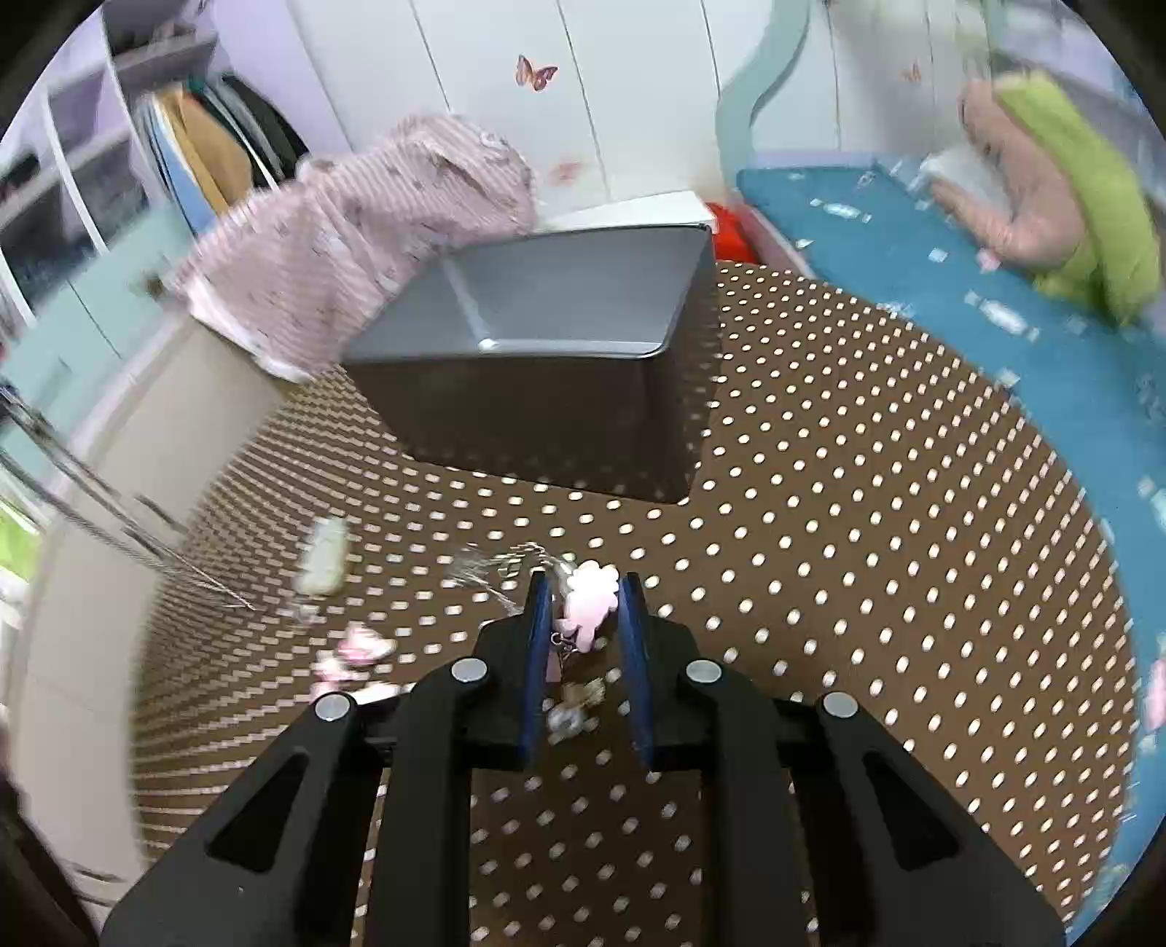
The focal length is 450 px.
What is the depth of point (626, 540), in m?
0.162
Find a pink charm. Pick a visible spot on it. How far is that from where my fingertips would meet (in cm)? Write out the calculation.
Where the fingertips would meet: pixel (585, 598), depth ≈ 12.9 cm
Pink charm: pixel (592, 586), depth ≈ 13.7 cm
Ahead = object depth − fingertip depth = 13.7 − 12.9 = 0.8 cm
Right of the fingertips ≈ 0.2 cm
Down from the fingertips ≈ -0.2 cm
Total distance = √(ahead² + right² + down²) = √(0.8² + 0.2² + (-0.2)²) = 0.8 cm
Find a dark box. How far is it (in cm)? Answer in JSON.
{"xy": [560, 360], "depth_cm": 12.6}
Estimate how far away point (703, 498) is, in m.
0.164
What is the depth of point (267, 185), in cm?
80.7
